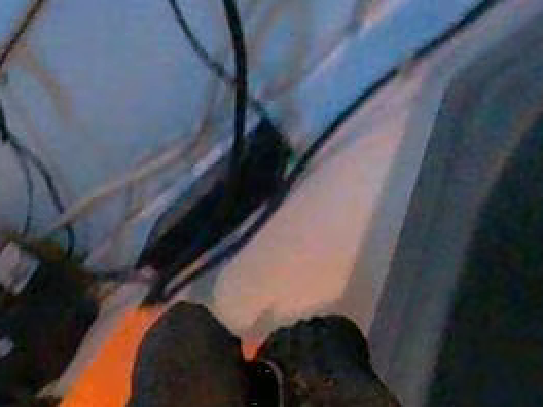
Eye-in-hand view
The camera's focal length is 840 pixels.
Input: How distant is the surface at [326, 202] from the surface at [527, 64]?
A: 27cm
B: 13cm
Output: B
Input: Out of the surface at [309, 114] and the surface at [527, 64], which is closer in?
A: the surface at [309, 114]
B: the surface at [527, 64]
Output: B
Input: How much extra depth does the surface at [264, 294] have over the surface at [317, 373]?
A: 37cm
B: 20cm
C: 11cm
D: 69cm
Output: A
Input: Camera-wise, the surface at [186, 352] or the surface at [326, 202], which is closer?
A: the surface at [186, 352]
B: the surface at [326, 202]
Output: A
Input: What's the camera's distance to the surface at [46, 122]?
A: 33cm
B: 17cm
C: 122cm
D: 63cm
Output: D
